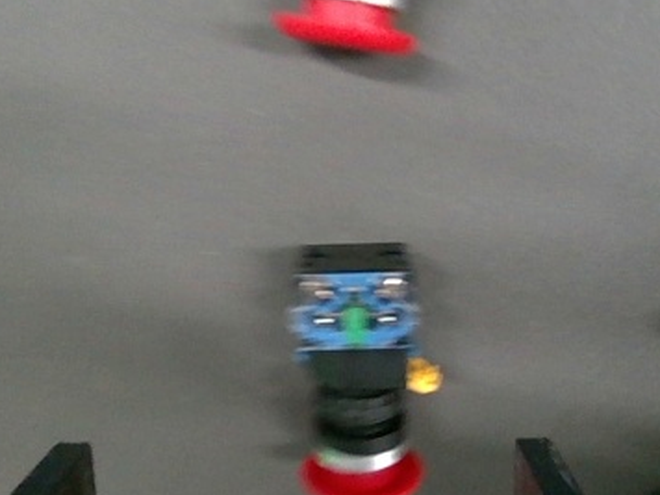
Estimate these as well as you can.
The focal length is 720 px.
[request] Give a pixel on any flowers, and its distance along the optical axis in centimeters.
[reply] not visible
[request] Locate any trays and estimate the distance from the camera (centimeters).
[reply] can't see any trays
